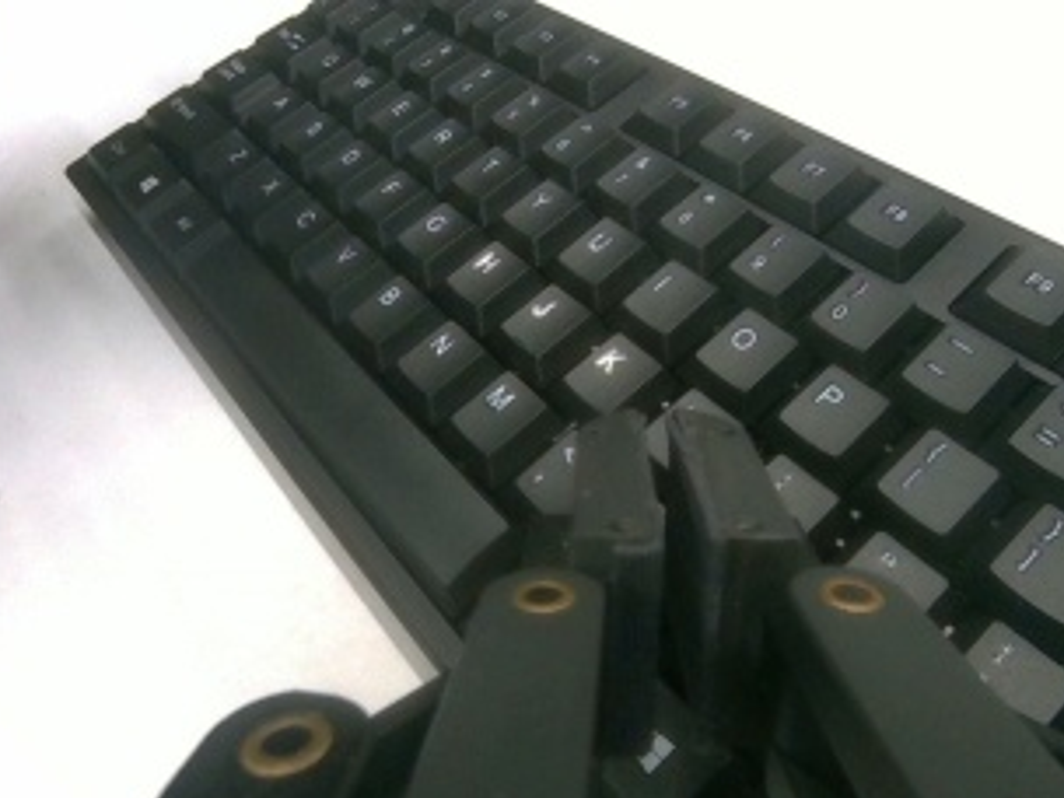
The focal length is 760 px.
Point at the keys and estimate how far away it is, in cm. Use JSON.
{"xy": [708, 211], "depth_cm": 15.2}
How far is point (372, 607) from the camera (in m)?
0.14
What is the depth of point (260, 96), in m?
0.21
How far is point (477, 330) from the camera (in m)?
0.15
